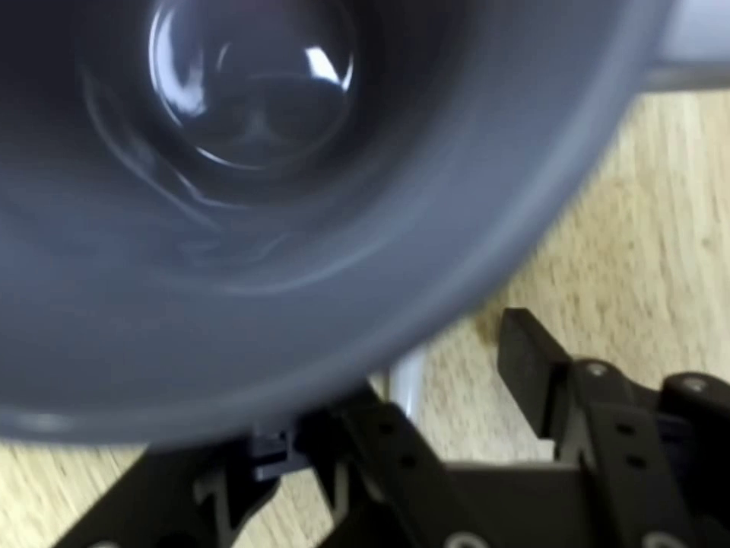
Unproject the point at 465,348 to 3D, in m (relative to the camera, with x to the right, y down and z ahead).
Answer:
(0.032, 0.024, 0.180)

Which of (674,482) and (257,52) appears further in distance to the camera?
(257,52)

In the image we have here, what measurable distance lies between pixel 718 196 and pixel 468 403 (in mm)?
97

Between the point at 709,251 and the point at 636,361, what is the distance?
0.131 feet

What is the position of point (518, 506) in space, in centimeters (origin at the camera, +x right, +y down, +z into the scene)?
(2.4, 3.6, 8.8)

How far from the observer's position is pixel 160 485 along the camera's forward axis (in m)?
0.087

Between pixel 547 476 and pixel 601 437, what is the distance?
11 mm

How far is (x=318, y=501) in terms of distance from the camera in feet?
0.625

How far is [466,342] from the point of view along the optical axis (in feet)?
0.590

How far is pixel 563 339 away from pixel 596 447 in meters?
0.091

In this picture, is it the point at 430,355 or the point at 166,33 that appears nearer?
the point at 166,33

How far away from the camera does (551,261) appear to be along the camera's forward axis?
0.175m

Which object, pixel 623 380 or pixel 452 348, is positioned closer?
pixel 623 380

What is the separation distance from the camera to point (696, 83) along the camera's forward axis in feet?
0.222

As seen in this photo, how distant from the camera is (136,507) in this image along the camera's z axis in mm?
82

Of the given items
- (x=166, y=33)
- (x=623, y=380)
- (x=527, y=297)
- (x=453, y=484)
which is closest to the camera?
(x=453, y=484)

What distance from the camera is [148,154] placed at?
0.146m

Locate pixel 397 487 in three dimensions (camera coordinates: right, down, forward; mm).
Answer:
(5, 31, 82)

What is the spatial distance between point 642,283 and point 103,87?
6.44 inches

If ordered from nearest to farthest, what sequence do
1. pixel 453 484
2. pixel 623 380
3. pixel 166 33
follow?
1. pixel 453 484
2. pixel 623 380
3. pixel 166 33

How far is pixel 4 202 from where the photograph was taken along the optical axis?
7.7 cm

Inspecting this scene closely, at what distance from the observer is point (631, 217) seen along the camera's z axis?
17.3 cm
